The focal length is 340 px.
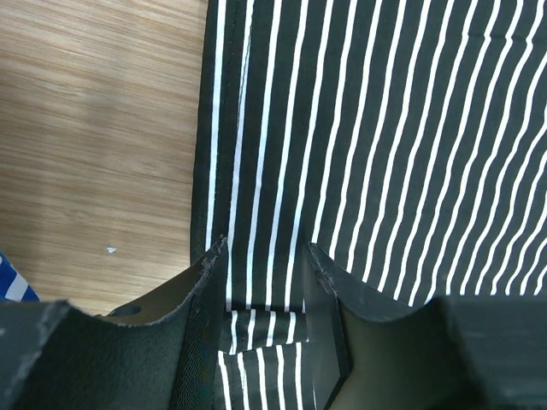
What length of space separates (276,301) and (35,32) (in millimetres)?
145

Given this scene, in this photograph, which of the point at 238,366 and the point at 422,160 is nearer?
the point at 422,160

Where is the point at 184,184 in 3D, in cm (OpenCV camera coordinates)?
(-3.8, -0.9, 14.1)

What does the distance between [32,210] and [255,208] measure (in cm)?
9.1

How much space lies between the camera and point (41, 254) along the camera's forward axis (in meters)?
0.14

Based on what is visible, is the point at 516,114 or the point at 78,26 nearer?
the point at 78,26

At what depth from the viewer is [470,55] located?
0.14 m

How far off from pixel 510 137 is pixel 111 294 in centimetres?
19.8

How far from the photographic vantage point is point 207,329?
0.305ft

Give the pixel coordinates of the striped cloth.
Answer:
(264,329)

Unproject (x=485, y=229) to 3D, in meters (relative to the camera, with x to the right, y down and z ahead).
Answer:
(0.107, 0.011, 0.168)

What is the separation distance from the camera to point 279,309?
0.552 ft

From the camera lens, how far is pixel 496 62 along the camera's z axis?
0.462ft

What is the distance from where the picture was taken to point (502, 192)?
162 millimetres

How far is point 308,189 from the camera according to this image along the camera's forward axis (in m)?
0.15

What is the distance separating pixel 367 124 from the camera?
0.470ft

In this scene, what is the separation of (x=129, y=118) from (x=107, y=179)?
1.07 inches

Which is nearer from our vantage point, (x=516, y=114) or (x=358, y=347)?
(x=358, y=347)
